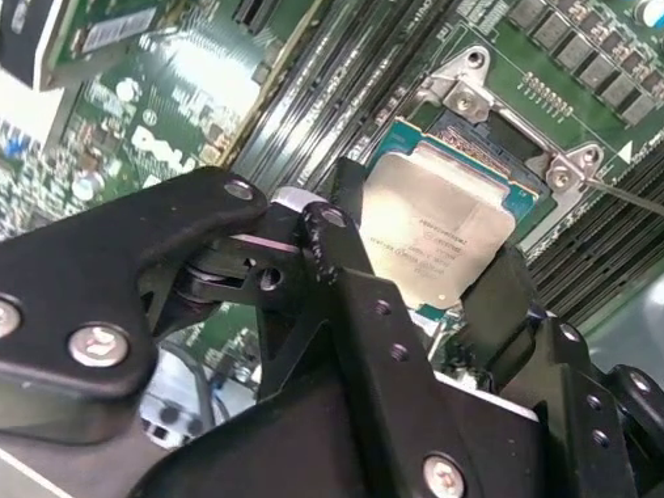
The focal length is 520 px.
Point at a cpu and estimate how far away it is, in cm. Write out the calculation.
Position in the image: (434, 235)
Opposite edges: (364, 190), (493, 259)
Span in pixels = sqrt((493 - 364)^2 + (259 - 190)^2) = 146 px
True span: about 4.2 cm
Distance from the camera = focal length * true span / span in pixels = 520 * 4.2 / 146 = 15.0 cm
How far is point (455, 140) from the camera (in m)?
0.19
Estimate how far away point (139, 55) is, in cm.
18.1
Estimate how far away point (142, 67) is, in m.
0.18
